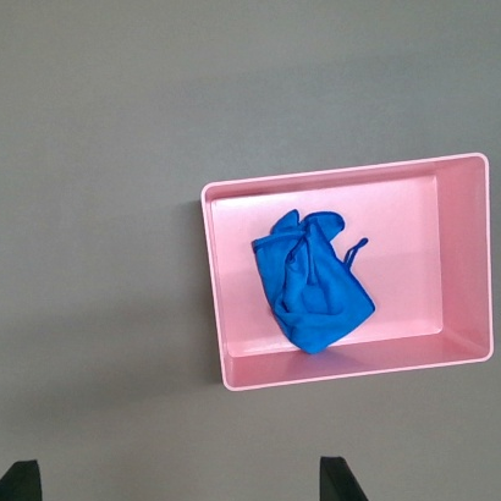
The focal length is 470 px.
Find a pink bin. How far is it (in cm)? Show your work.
Position in the image: (422, 210)
Edge pixels: (212, 288), (489, 256)
Apparent span = sqrt((489 - 212)**2 + (288 - 256)**2) = 279 px
Real span ~ 33.8 cm
Depth = focal length * real span / apparent span = 470 * 33.8 / 279 = 56.9 cm
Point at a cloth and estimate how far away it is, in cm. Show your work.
Position in the image: (319, 302)
Edge pixels: (302, 220), (337, 340)
Apparent span = sqrt((337 - 302)**2 + (340 - 220)**2) = 125 px
Real span ~ 16.5 cm
Depth = focal length * real span / apparent span = 470 * 16.5 / 125 = 62.0 cm
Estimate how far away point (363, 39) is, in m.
0.587
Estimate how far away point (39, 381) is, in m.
0.656
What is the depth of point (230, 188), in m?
0.568
